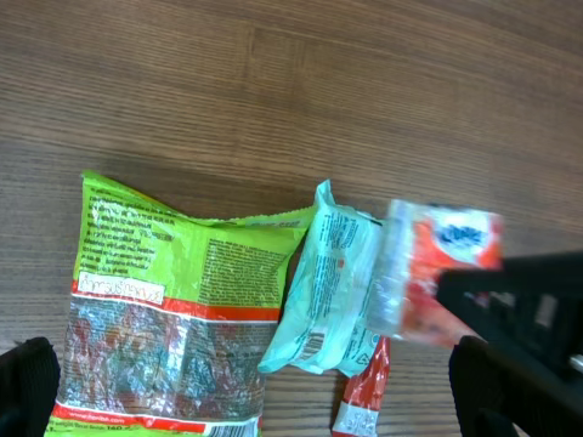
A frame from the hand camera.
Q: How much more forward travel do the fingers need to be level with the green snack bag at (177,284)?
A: ~12 centimetres
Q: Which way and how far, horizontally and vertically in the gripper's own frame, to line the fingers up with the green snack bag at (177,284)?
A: 5 centimetres left, then 6 centimetres down
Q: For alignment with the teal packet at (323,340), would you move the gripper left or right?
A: right
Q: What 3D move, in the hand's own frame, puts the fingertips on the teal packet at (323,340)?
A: 4 centimetres right, then 10 centimetres down, then 12 centimetres forward
